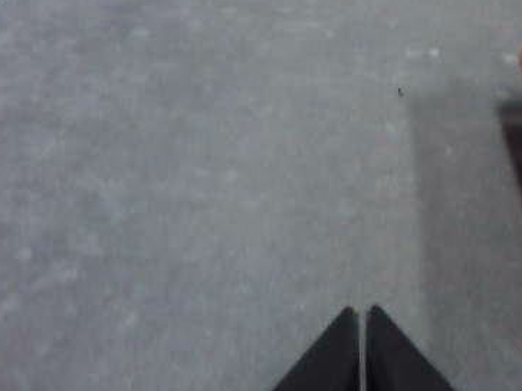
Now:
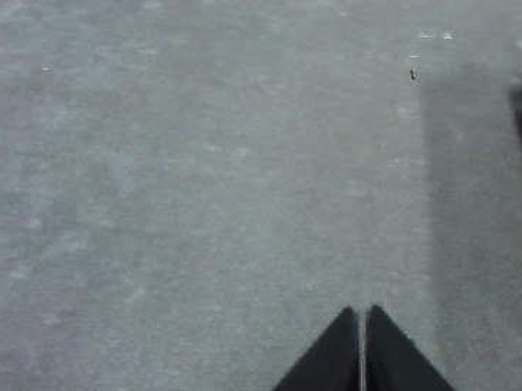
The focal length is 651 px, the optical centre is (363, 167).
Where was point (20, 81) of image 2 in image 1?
[10, 112]
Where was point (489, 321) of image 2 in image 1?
[482, 335]
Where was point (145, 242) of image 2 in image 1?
[136, 268]
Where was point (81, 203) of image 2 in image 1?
[71, 232]
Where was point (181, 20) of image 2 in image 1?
[170, 47]
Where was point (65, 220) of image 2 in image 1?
[56, 250]
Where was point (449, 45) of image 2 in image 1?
[436, 61]
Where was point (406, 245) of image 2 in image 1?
[397, 262]
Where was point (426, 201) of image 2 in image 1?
[416, 218]
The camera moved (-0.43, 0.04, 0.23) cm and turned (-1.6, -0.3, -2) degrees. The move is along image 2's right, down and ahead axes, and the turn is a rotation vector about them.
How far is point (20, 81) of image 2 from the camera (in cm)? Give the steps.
In image 1: (10, 112)
Lens distortion: small
With the camera's turn undone = (10, 112) rotated by (1.6, 0.3, 2) degrees = (16, 82)
Disparity in x = 16 - 20 = -4 px, too small to triangulate
Estimated depth ≈ 40.8 cm
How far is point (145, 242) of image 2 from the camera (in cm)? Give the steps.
In image 1: (136, 268)
Lens distortion: small
With the camera's turn undone = (136, 268) rotated by (1.6, 0.3, 2) degrees = (138, 241)
Disparity in x = 138 - 145 = -7 px, too small to triangulate
Estimated depth ≈ 30.4 cm
